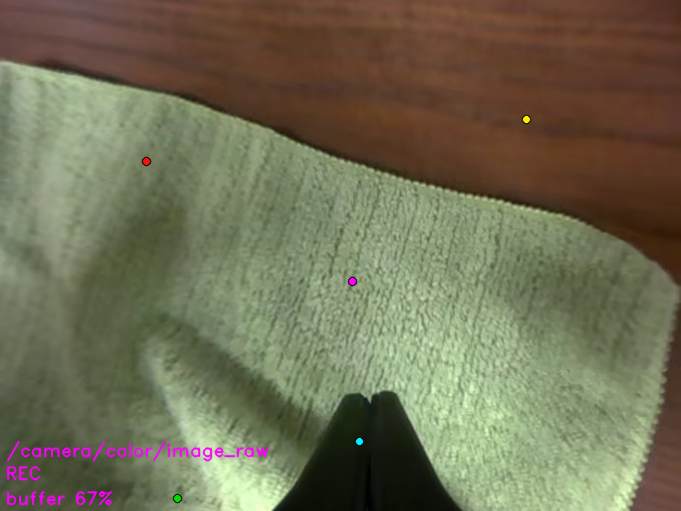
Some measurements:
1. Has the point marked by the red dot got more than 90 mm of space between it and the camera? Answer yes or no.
yes
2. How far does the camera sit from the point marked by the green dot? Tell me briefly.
Roughly 184 mm.
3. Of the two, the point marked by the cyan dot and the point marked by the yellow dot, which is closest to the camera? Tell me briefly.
The point marked by the cyan dot is closer to the camera.
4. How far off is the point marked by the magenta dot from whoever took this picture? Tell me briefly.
170 mm.
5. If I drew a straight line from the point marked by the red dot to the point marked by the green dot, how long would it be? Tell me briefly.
My estimate is 131 mm.
